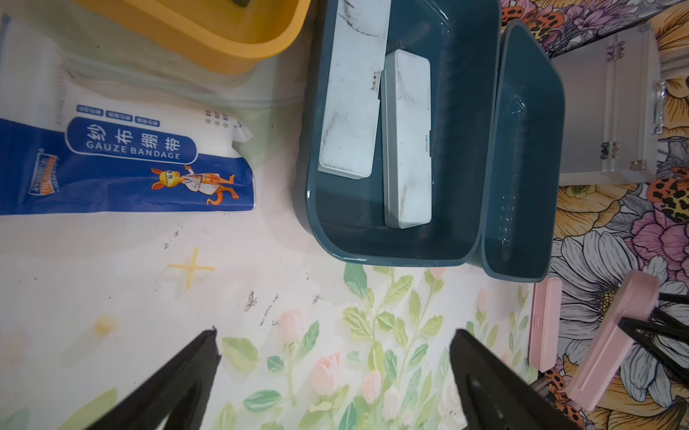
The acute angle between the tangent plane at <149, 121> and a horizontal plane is 4 deg.
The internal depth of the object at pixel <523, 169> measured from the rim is 2.7 inches.
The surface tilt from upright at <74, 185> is 62 deg.
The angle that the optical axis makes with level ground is 56 deg.
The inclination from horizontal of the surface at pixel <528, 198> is 81 deg.
